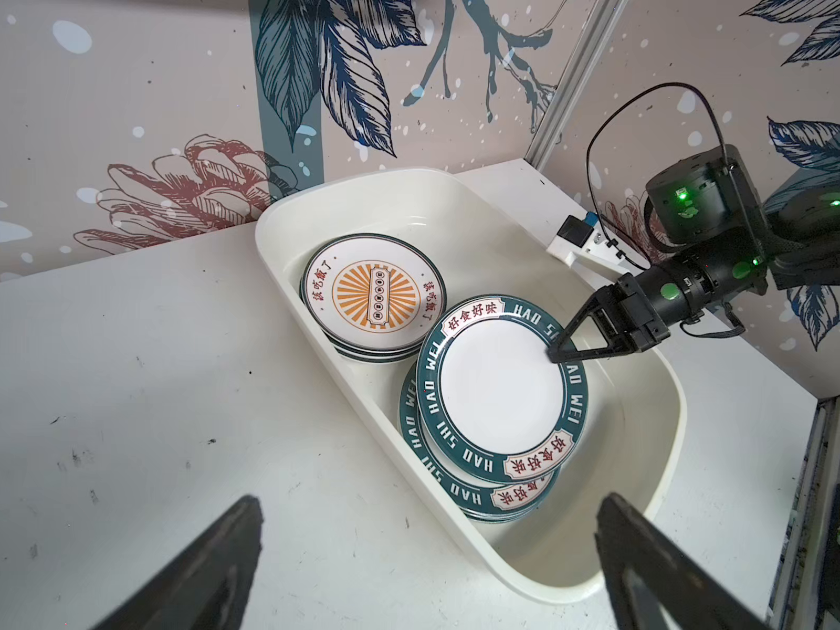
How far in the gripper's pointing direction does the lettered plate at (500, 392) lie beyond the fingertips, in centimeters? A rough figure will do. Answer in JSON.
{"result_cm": 23}

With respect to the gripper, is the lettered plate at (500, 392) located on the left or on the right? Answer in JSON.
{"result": "right"}

